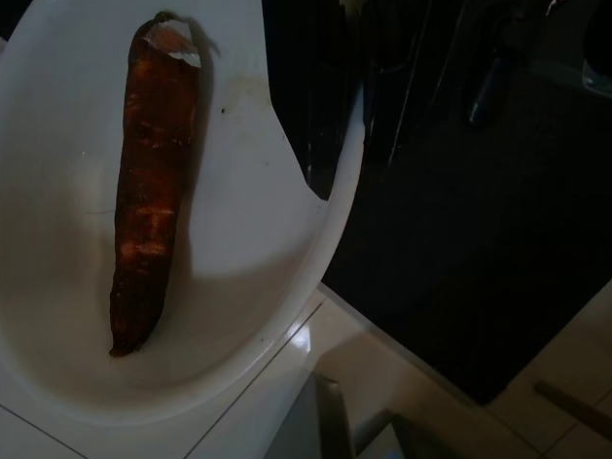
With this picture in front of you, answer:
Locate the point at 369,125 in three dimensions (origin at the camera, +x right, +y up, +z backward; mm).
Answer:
(13, 21, -78)

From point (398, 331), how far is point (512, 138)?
0.400 metres

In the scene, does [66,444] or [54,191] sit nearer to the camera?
[54,191]

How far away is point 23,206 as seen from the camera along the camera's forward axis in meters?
0.158

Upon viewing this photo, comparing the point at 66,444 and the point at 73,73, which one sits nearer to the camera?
the point at 73,73

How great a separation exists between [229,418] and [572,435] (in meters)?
0.749

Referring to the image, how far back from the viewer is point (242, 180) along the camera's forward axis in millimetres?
134

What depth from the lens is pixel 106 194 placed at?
174 mm

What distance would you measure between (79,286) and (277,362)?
62.5 cm

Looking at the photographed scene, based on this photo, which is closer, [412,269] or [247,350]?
[247,350]

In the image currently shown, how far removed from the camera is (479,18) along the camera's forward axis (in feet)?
1.921

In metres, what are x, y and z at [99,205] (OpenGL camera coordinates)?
(-0.093, 0.011, -0.174)

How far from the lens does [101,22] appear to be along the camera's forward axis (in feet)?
0.545

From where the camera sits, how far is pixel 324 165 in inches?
3.24

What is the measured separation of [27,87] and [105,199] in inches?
2.11

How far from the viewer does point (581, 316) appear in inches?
30.04

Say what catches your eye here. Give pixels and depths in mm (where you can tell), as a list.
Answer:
- white bowl [240, 269]: 130 mm
- long carrot [147, 182]

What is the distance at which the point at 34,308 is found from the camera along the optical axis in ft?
0.472
